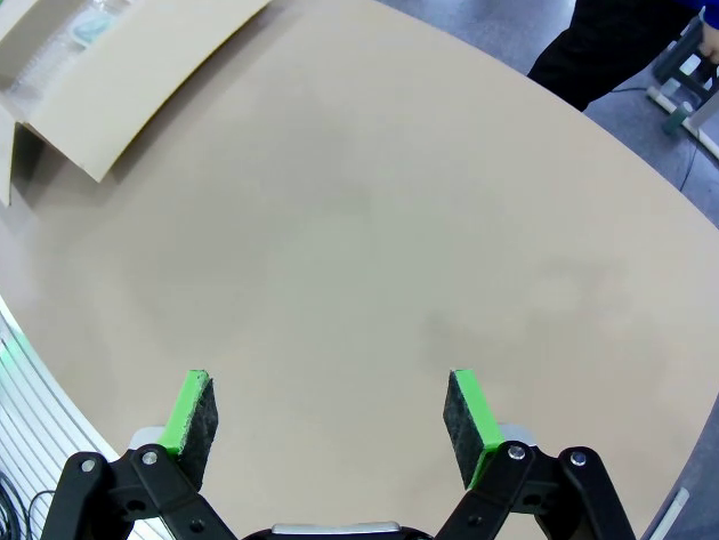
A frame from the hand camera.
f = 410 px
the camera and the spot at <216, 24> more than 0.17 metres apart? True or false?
True
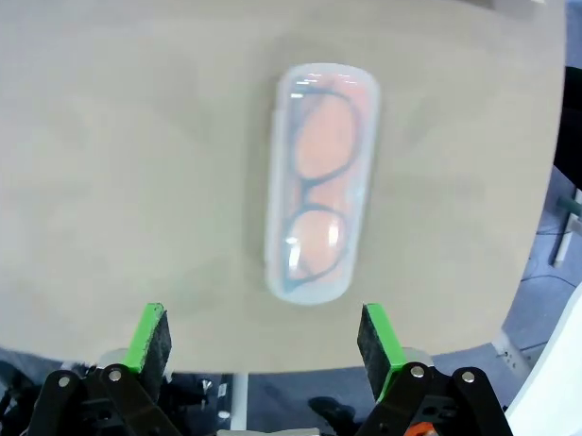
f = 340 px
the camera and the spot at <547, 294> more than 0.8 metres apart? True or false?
True
